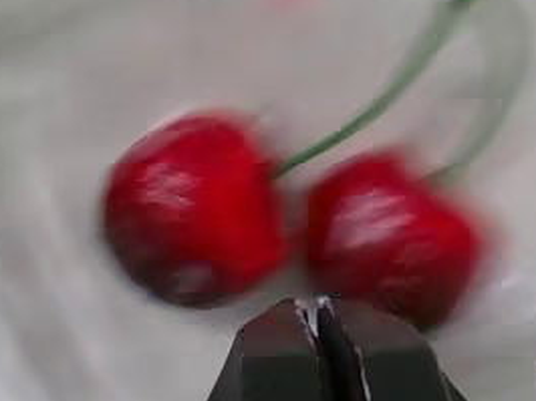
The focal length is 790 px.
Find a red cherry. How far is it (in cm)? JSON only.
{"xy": [192, 204], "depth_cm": 12.8}
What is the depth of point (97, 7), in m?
0.130
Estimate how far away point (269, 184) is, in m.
0.130
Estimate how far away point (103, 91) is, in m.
0.134
